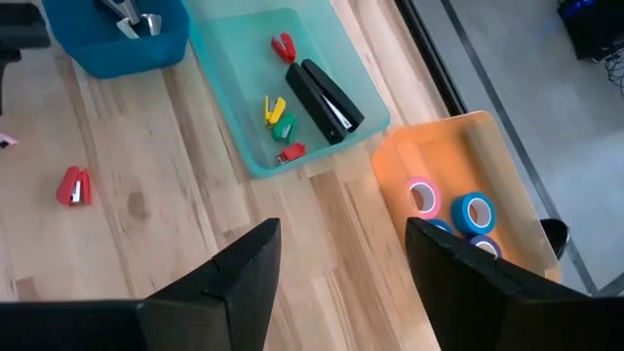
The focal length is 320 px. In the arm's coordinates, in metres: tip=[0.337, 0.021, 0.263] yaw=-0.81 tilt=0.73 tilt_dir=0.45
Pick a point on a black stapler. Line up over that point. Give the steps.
Black stapler: at (334, 112)
Where the gripper would land: (261, 266)
Offset right in the picture ≈ 0.083 m
Offset up in the picture ≈ 0.202 m
Picture right, in the arm's axes = (cos(yaw), sin(yaw)) = (cos(-0.81), sin(-0.81)) = (0.689, -0.724)
Picture up, in the arm's axes = (-sin(yaw), cos(yaw)) = (0.724, 0.689)
Move = offset right × picture right + offset up × picture up = 0.083 × (0.689, -0.724) + 0.202 × (0.724, 0.689) = (0.203, 0.079) m
Target = tip + move = (0.337, 0.021) + (0.203, 0.079) = (0.540, 0.100) m
Length of the move = √(0.203² + 0.079²) = 0.218 m
Lined up before the move (within 0.02 m)? 0.218 ≥ 0.02, so no
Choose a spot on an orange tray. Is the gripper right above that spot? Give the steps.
Orange tray: at (451, 150)
Where the gripper would land: (261, 266)
Offset right in the picture ≈ 0.289 m
Offset up in the picture ≈ 0.183 m
Picture right, in the arm's axes = (cos(yaw), sin(yaw)) = (cos(-0.81), sin(-0.81)) = (0.689, -0.724)
Picture up, in the arm's axes = (-sin(yaw), cos(yaw)) = (0.724, 0.689)
Move = offset right × picture right + offset up × picture up = 0.289 × (0.689, -0.724) + 0.183 × (0.724, 0.689) = (0.332, -0.083) m
Target = tip + move = (0.337, 0.021) + (0.332, -0.083) = (0.669, -0.062) m
Length of the move = √(0.332² + (-0.083)²) = 0.342 m
Lined up (within 0.02 m)? 0.342 ≥ 0.02, so no
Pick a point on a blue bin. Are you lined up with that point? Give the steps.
Blue bin: at (111, 55)
Where the gripper would land: (261, 266)
Offset right in the picture ≈ -0.178 m
Offset up in the picture ≈ 0.210 m
Picture right, in the arm's axes = (cos(yaw), sin(yaw)) = (cos(-0.81), sin(-0.81)) = (0.689, -0.724)
Picture up, in the arm's axes = (-sin(yaw), cos(yaw)) = (0.724, 0.689)
Move = offset right × picture right + offset up × picture up = -0.178 × (0.689, -0.724) + 0.210 × (0.724, 0.689) = (0.029, 0.274) m
Target = tip + move = (0.337, 0.021) + (0.029, 0.274) = (0.366, 0.295) m
Length of the move = √(0.029² + 0.274²) = 0.276 m
Lined up (within 0.02 m)? 0.276 ≥ 0.02, so no
